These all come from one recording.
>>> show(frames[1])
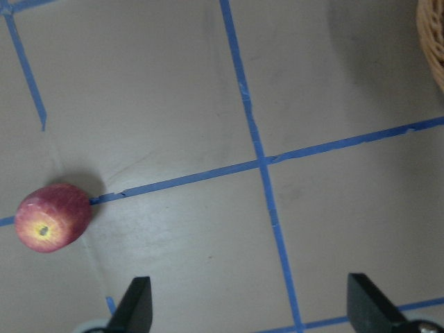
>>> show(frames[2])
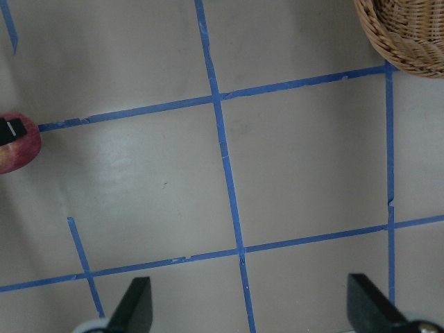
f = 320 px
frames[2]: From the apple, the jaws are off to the right as seen in the photo.
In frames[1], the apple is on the left.
